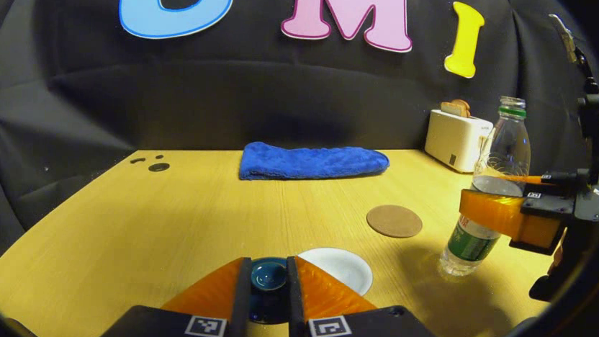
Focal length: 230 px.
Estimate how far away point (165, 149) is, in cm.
68.5
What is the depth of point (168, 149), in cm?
68.5
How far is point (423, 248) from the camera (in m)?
0.25
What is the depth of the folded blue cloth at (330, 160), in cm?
55.6
